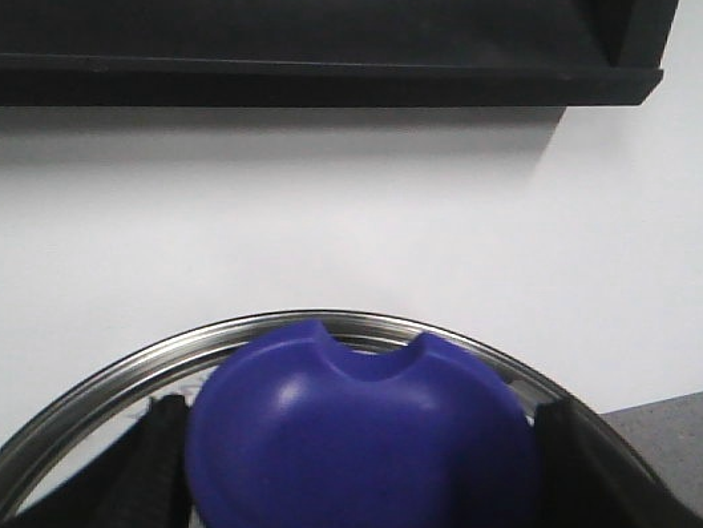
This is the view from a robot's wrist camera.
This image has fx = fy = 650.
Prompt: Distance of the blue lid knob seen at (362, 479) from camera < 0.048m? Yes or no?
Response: No.

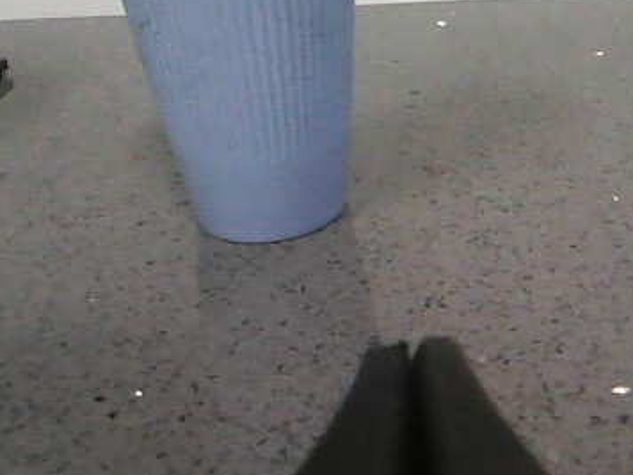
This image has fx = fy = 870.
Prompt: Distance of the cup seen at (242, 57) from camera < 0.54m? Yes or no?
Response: Yes.

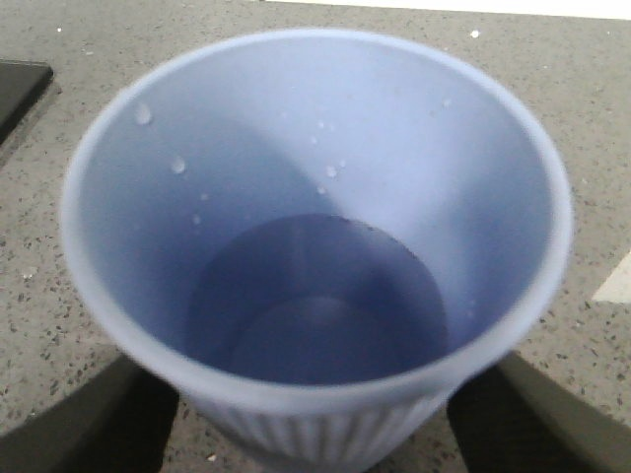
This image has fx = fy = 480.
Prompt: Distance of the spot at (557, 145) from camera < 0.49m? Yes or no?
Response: Yes.

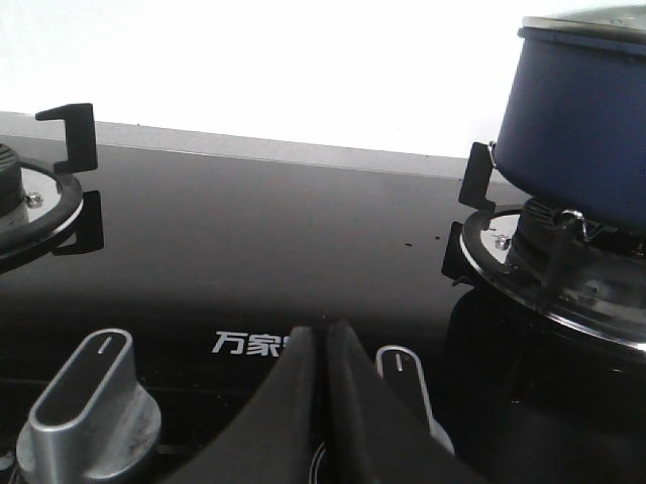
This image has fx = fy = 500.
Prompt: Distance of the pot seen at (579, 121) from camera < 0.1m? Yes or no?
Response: No.

